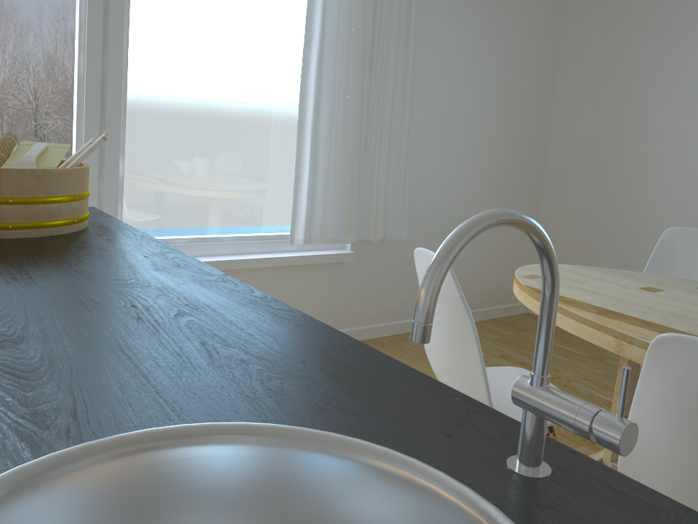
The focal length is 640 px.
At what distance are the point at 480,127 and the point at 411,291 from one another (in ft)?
3.77

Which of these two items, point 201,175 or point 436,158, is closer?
point 201,175

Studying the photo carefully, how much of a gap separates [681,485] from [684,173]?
118 inches

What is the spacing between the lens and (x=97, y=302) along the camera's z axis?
88 centimetres

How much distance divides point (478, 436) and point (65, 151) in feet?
4.40

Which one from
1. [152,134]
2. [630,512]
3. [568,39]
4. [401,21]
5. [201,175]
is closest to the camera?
[630,512]

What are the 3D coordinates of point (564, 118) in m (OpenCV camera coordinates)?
(1.51, -1.00, 4.38)

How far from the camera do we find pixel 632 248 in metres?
4.06

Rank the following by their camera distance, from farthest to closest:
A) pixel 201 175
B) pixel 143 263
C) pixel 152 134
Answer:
pixel 201 175 → pixel 152 134 → pixel 143 263

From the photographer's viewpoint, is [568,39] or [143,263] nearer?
[143,263]

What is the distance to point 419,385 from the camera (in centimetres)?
69

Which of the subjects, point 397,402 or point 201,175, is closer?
point 397,402

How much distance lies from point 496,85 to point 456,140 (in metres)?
0.49

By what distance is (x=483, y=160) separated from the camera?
13.6ft

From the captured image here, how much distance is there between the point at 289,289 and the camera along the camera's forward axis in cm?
344

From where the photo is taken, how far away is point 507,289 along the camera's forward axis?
4561 millimetres

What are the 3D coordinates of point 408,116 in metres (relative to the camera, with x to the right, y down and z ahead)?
(0.34, -0.83, 3.58)

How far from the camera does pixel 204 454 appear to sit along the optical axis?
543 millimetres

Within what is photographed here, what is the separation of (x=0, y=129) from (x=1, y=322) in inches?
83.5

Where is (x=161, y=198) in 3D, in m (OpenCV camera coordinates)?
(-0.89, -0.30, 3.01)

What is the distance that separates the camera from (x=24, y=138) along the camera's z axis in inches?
103

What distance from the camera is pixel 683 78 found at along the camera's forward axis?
372 centimetres

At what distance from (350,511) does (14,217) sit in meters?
1.00
